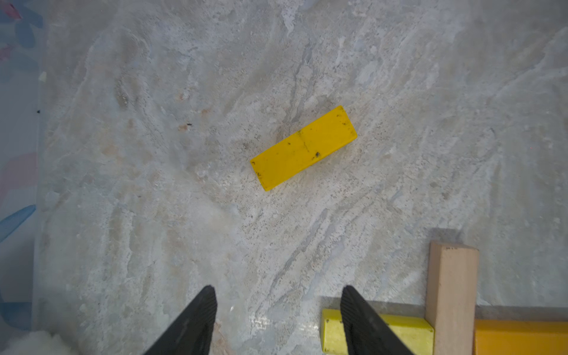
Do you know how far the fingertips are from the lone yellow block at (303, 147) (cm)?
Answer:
Around 10.7 cm
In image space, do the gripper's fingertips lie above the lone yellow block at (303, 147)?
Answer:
No
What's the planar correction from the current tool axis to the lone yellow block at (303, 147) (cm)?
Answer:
Right by 2.0 cm, up by 3.5 cm
